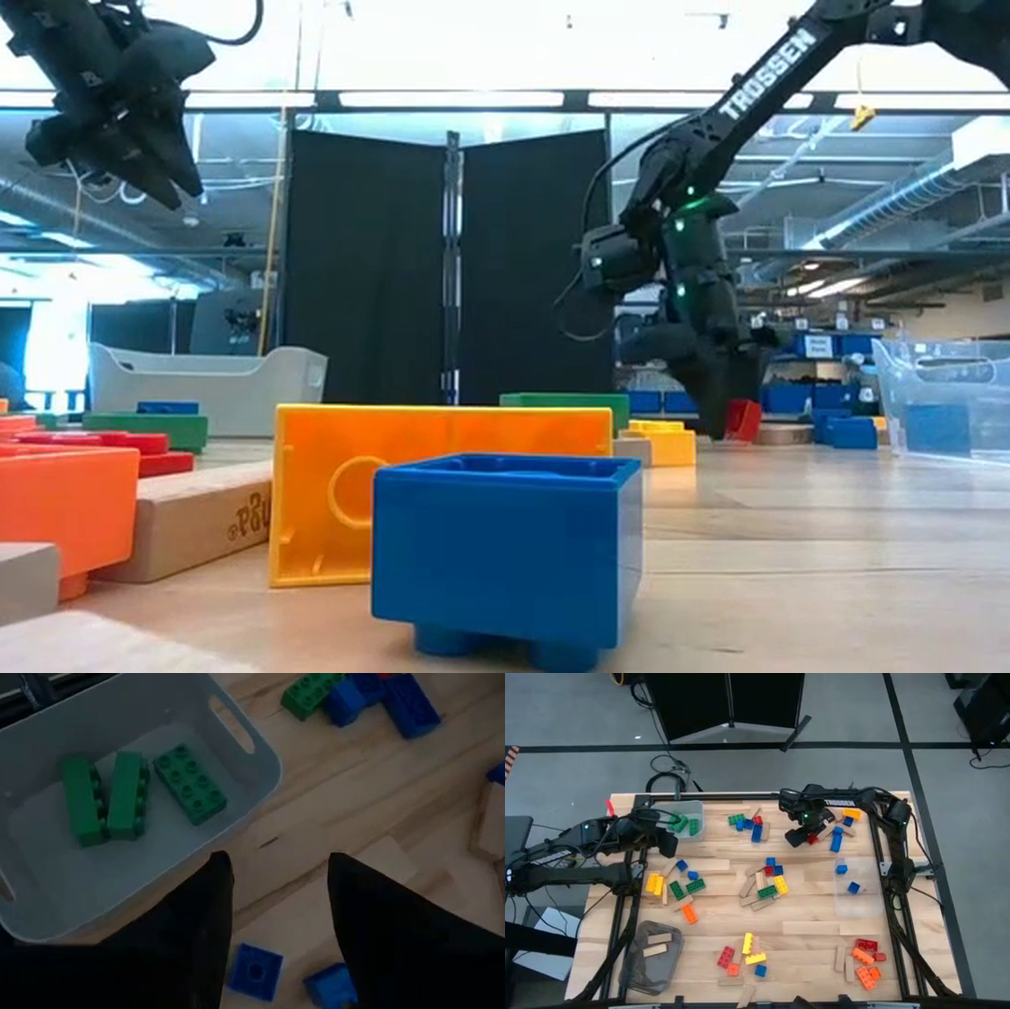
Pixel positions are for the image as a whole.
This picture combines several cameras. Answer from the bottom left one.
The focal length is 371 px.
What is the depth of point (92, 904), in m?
0.282
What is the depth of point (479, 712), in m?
0.407
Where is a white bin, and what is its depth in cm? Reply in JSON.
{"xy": [238, 800], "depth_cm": 32.8}
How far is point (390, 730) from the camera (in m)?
0.382
